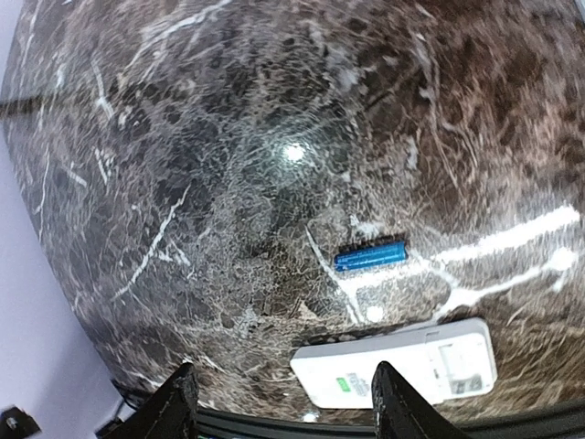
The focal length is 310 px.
Which is farther out, point x=339, y=398 or point x=108, y=87?
Answer:
point x=108, y=87
Please tell me whether point x=311, y=155 or point x=25, y=228 is farther from the camera.
Answer:
point x=25, y=228
distance from point x=213, y=200 to point x=113, y=313 in cm? Leave out the unit.
Answer:
30.9
From this vantage point, how far off is point x=213, y=200 in cm? Leave out the unit.
Answer:
21.9
Next, the distance between point x=339, y=398 and point x=108, y=87. (in cm) Leave out the unit.
Answer:
32.7
Does point x=113, y=313 sit beyond the 20 centimetres mark from the camera?
Answer:
yes
how far is it point x=25, y=228 to point x=356, y=45
(in cm) Leave out the unit.
Answer:
71.8
Estimate the distance from the camera to point x=356, y=45. (in cm) Leave out the unit.
Answer:
13.7
